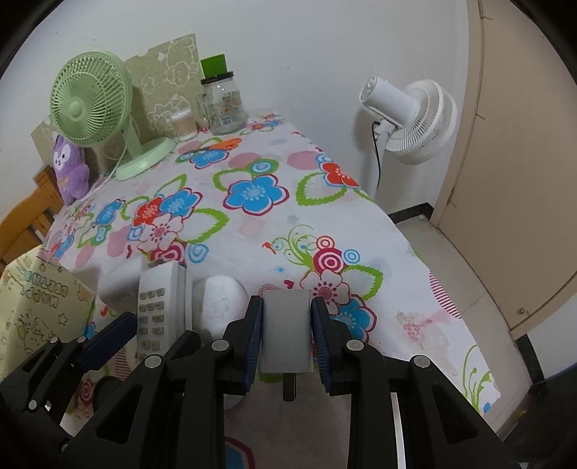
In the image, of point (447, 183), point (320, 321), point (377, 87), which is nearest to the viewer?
point (320, 321)

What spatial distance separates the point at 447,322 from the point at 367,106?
22.12 inches

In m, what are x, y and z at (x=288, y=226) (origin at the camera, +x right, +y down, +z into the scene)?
(0.002, -0.021, 0.224)

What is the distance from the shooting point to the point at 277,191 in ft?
0.865

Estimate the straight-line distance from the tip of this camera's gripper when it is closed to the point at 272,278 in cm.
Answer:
5.8

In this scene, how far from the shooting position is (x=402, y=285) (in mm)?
166

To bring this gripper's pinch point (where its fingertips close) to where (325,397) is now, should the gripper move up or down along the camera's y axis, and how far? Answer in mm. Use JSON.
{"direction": "down", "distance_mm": 62}

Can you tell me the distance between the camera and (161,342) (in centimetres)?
11.1

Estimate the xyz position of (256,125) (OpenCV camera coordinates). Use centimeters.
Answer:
(-6.6, -27.2, 44.2)

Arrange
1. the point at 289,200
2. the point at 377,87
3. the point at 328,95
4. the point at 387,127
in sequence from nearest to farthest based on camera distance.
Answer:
1. the point at 289,200
2. the point at 377,87
3. the point at 387,127
4. the point at 328,95

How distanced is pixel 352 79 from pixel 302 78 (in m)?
0.165

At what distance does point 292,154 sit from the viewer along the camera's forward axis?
1.069ft

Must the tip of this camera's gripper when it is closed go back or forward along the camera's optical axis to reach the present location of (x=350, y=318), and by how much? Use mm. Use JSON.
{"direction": "forward", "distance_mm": 25}

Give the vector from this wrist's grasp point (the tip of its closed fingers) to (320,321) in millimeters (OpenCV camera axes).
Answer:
(14, -3, -34)

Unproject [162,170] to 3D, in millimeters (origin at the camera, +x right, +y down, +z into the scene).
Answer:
(-242, -150, 365)

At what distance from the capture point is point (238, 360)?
0.236 feet

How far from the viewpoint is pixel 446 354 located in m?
0.121

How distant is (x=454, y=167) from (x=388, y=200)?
412 millimetres

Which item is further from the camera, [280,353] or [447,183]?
[447,183]

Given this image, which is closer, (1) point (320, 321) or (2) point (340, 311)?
(1) point (320, 321)

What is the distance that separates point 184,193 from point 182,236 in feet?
0.303

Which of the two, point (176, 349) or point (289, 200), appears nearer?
point (176, 349)

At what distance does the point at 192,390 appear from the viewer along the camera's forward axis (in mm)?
53

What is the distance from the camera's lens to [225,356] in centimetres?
7.2

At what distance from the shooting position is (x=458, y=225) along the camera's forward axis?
936 mm

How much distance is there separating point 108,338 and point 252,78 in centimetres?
62.2

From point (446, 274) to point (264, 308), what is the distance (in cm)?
117.0
